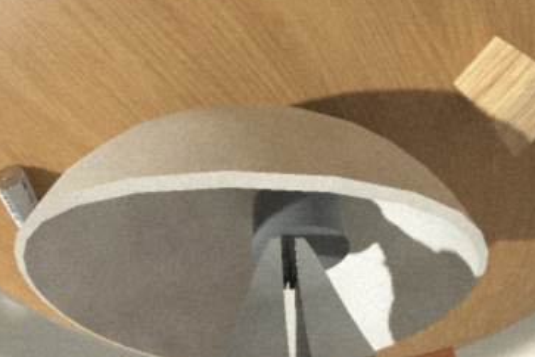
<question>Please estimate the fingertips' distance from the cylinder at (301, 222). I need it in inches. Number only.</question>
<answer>0.5</answer>
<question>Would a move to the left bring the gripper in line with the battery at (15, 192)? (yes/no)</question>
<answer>Yes.</answer>
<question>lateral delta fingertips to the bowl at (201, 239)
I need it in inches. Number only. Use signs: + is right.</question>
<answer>-1.7</answer>
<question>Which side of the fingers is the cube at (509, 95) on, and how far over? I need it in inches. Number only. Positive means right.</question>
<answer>+3.1</answer>
